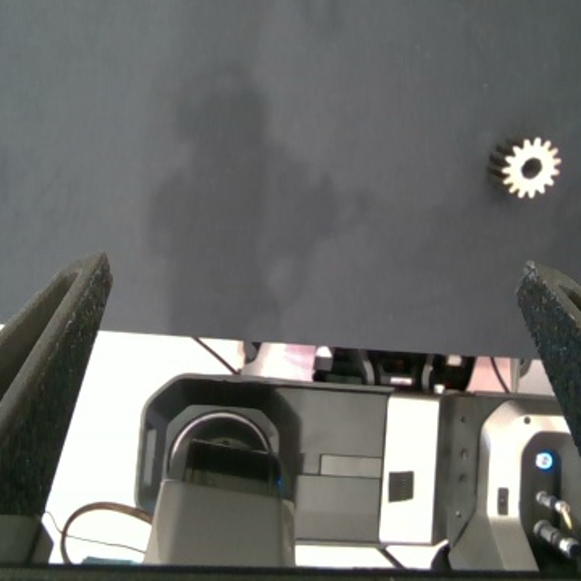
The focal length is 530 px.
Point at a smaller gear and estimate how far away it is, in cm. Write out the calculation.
Pixel: (523, 162)
Edges: (522, 141), (530, 197)
Size in the image = √((530 − 522)² + (197 − 141)²) = 57 px
True size ≈ 4.0 cm
Depth = focal length × true size ÷ size in the image = 530 × 4.0 ÷ 57 = 37.2 cm
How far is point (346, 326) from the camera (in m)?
0.43
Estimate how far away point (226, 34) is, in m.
0.35
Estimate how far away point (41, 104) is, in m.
0.36
